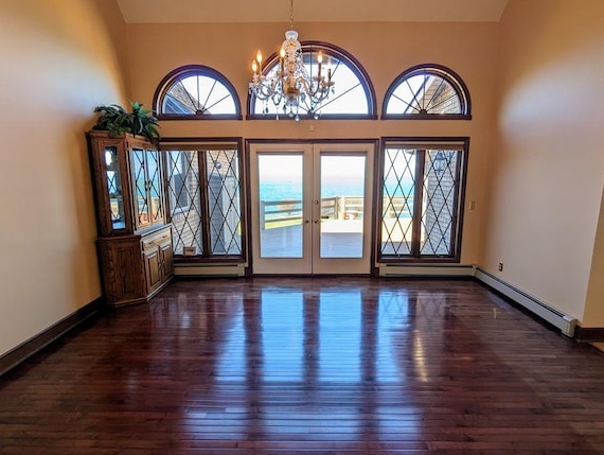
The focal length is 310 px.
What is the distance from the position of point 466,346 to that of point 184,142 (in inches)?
171

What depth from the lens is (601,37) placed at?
106 inches

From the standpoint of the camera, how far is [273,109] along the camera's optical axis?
4628 mm

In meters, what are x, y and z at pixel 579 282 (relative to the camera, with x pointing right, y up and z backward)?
(2.64, -0.53, -2.94)

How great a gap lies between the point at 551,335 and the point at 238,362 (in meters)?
3.05

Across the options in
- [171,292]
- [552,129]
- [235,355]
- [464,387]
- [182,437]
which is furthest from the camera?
[171,292]

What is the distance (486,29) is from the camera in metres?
4.27

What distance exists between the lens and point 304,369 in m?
2.50

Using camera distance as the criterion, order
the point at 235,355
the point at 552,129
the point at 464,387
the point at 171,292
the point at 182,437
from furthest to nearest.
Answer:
the point at 171,292
the point at 552,129
the point at 235,355
the point at 464,387
the point at 182,437

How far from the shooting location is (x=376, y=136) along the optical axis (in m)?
4.55

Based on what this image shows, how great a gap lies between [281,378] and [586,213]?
3116mm

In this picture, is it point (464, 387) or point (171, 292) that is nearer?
point (464, 387)

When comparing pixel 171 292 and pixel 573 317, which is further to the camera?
pixel 171 292

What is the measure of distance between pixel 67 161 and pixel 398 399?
3.75 metres

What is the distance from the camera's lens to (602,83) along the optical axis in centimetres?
269

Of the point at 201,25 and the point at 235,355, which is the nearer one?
the point at 235,355

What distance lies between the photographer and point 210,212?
483cm

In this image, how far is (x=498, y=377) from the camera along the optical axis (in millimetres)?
2408

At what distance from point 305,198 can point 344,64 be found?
6.59 ft

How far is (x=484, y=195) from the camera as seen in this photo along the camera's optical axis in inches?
181

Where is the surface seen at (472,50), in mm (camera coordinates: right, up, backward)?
(2370, 2467, -4335)

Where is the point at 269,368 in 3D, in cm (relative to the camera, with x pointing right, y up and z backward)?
(-27, -115, -252)

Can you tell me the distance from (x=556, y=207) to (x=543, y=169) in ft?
1.59
